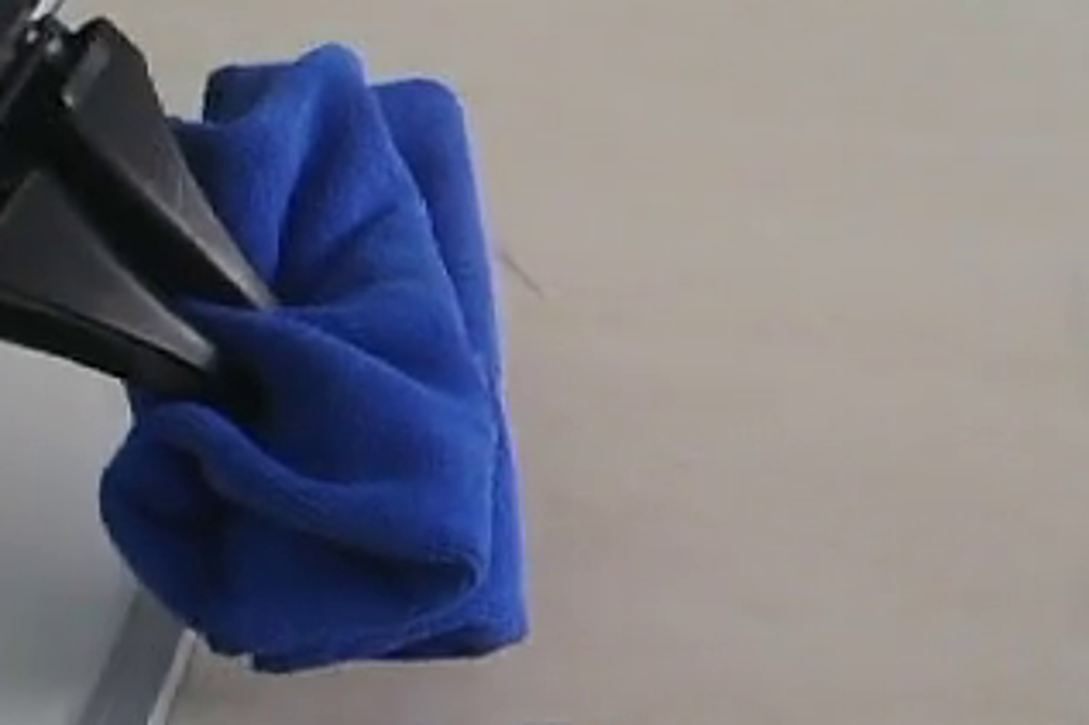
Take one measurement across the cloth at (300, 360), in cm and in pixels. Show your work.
True size ≈ 11.5 cm
Edge pixels: (277, 63), (324, 666)
Apparent size = √((324 − 277)² + (666 − 63)²) = 605 px
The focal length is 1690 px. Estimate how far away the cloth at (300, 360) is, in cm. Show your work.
Depth = focal length × true size ÷ apparent size = 1690 × 11.5 ÷ 605 = 32.1 cm
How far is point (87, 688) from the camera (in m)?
0.353
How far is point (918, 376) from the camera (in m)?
0.445
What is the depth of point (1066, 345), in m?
0.458
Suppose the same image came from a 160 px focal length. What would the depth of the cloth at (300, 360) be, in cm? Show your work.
Depth = focal length × true size ÷ apparent size = 160 × 11.5 ÷ 605 = 3.0 cm
